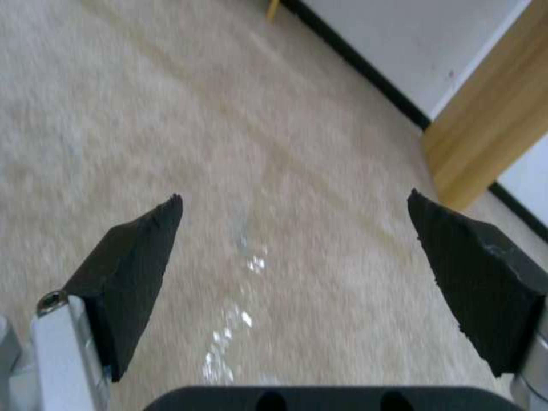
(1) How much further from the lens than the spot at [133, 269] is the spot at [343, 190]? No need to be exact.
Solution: ~56 cm
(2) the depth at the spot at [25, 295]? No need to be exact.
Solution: ~26 cm
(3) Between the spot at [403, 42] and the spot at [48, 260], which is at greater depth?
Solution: the spot at [403, 42]
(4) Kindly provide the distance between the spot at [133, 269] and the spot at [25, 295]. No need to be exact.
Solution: ~27 cm
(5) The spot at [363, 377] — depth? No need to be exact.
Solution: ~41 cm
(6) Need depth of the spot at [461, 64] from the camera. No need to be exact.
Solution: ~111 cm
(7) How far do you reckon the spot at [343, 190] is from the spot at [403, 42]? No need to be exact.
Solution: ~76 cm
